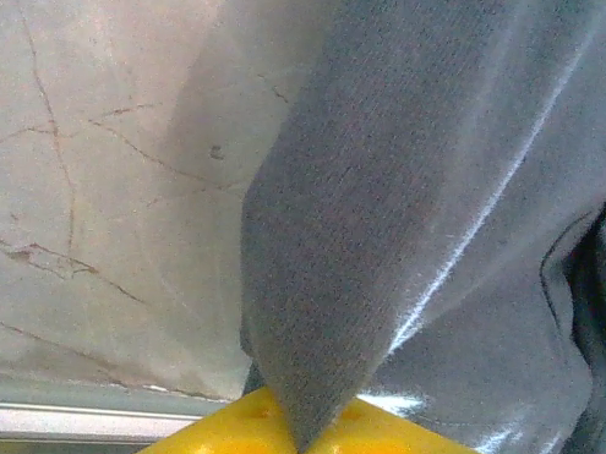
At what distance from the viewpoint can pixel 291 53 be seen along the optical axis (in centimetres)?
8.9

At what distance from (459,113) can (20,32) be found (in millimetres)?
68

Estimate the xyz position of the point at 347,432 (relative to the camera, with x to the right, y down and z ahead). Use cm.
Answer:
(0.7, 3.1, 7.2)

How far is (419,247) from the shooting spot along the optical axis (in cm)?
7.9

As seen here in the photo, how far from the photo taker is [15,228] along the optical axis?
0.077 m

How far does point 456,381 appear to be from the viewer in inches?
5.32

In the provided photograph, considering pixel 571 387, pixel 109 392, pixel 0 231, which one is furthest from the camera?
pixel 571 387

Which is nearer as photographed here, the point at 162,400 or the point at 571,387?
the point at 162,400

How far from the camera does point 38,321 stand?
86 millimetres

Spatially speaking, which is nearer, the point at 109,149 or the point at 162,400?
the point at 109,149

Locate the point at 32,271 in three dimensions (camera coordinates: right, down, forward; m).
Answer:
(-0.047, 0.008, 0.082)

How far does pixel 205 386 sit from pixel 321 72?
7.7 cm

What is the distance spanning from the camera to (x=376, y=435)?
0.071 metres

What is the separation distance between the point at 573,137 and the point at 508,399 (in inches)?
3.12

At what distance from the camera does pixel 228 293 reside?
0.347 ft

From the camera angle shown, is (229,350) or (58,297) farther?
(229,350)

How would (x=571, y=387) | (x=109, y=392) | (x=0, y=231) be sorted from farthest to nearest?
(x=571, y=387), (x=109, y=392), (x=0, y=231)

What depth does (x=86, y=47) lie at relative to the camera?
7.2cm

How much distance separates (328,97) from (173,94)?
2.6 centimetres

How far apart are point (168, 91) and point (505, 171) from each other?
6.6cm

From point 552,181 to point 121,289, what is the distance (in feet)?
0.373

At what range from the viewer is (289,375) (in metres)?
0.081

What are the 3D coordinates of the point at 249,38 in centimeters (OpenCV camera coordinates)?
(-0.9, -3.3, 8.4)
